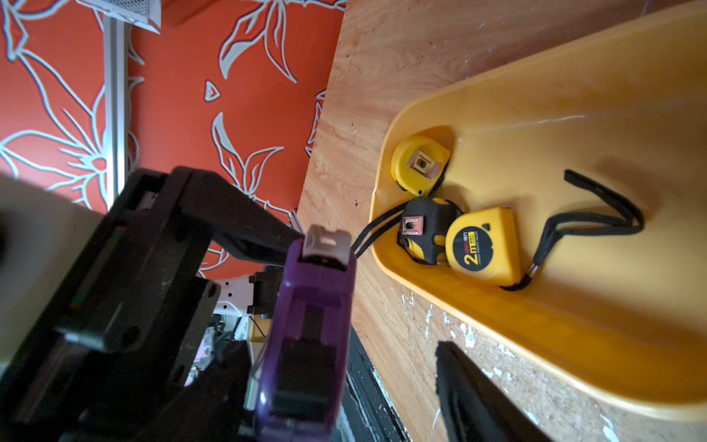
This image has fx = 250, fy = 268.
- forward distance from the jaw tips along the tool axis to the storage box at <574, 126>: 12.8 cm
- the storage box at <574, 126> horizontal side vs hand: Right
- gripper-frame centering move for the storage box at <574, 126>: Right: 16.6 cm and up: 6.1 cm
